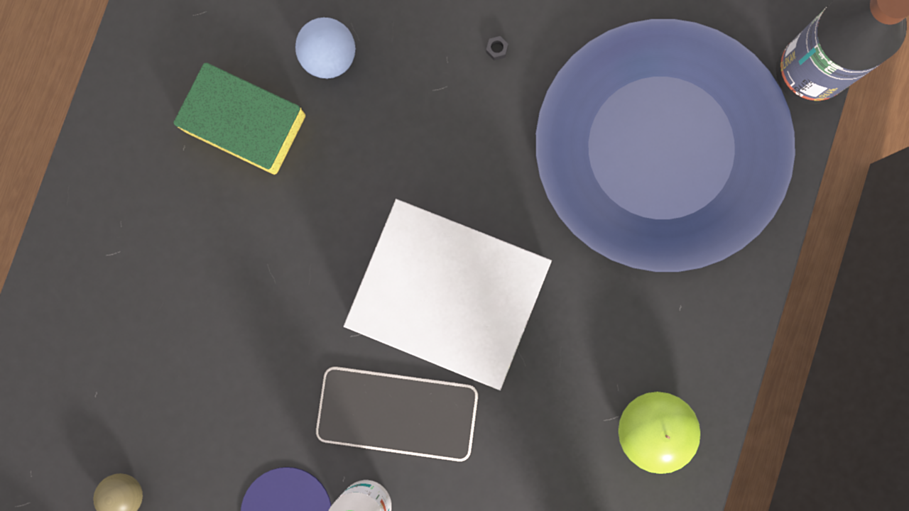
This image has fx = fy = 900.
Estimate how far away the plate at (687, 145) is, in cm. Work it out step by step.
Real span ≈ 24.3 cm
Endpoints: (536, 145), (794, 145)
Span in the image = 794 − 536 = 258 px
Depth = focal length × real span / span in the image = 900 × 24.3 / 258 = 84.8 cm
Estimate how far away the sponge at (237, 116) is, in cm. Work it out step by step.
Real span ≈ 10.9 cm
Endpoints: (188, 93), (291, 142)
Span in the image = √((291 − 188)² + (142 − 93)²) = 114 px
Depth = focal length × real span / span in the image = 900 × 10.9 / 114 = 86.1 cm
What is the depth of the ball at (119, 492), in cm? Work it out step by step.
Real span ≈ 4.1 cm
Endpoints: (94, 492), (141, 492)
Span in the image = 141 − 94 = 47 px
Depth = focal length × real span / span in the image = 900 × 4.1 / 47 = 78.5 cm
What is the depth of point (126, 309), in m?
0.87
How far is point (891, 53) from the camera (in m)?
0.74
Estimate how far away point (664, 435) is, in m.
0.78
